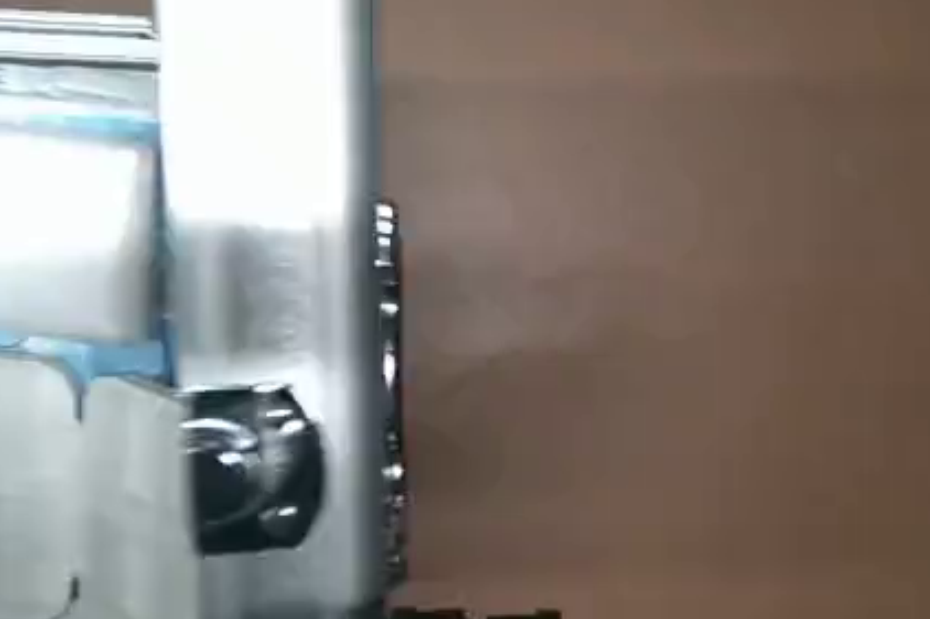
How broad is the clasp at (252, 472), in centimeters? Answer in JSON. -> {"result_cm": 2.5}
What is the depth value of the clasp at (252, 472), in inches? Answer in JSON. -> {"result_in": 6.4}
